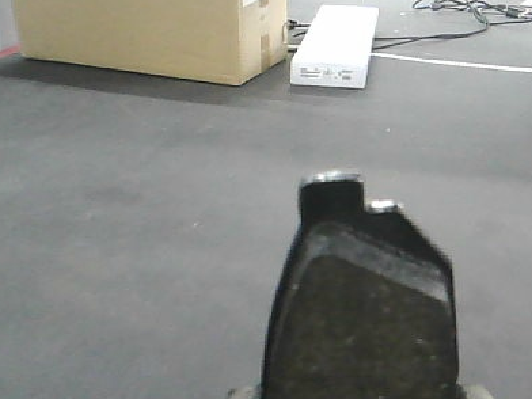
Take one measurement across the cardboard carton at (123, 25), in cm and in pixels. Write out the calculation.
True span ≈ 50.6 cm
Edge pixels: (16, 25), (287, 25)
Span in pixels = 287 - 16 = 271 px
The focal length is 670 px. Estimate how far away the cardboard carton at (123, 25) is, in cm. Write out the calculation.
Depth = focal length × true span / span in pixels = 670 × 50.6 / 271 = 125.1 cm
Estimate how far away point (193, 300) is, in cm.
61.4
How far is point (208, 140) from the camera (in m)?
0.981
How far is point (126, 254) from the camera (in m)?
0.681
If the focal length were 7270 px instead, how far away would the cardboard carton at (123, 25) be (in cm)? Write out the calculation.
Depth = focal length × true span / span in pixels = 7270 × 50.6 / 271 = 1357.4 cm
